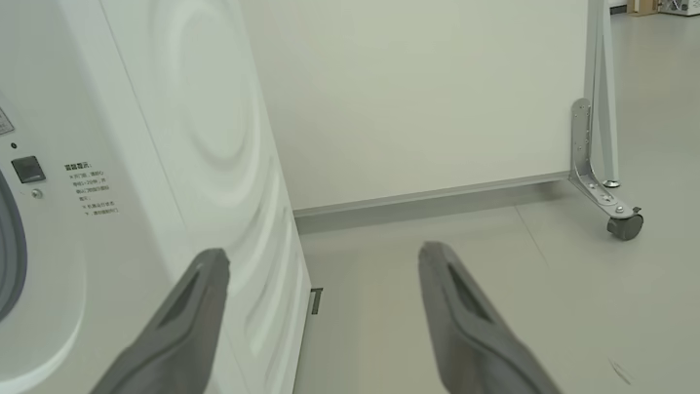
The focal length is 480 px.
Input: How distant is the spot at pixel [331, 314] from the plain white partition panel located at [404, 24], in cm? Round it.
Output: 55 centimeters
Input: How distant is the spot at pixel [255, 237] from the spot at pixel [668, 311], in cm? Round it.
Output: 64 centimeters
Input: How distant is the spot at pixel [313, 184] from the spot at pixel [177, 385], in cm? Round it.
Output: 95 centimeters
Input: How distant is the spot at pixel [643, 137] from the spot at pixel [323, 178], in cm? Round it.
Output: 88 centimeters
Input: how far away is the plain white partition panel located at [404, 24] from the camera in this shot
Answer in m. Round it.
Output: 0.88 meters
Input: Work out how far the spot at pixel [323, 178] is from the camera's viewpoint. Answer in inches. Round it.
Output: 40 inches
